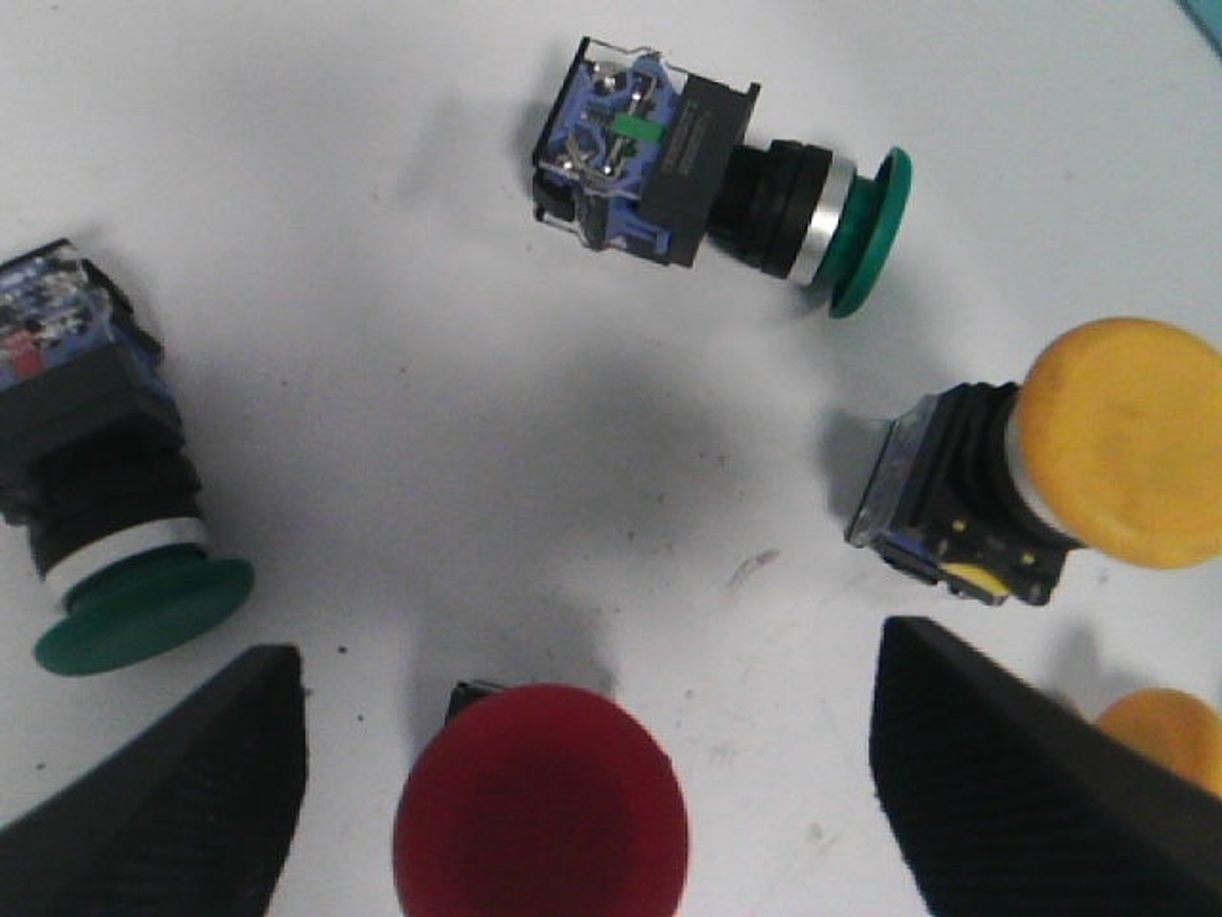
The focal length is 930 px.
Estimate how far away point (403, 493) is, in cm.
20.9
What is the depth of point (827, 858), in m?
0.200
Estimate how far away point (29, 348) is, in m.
0.182
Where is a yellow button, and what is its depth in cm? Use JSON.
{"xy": [1117, 415], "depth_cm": 14.1}
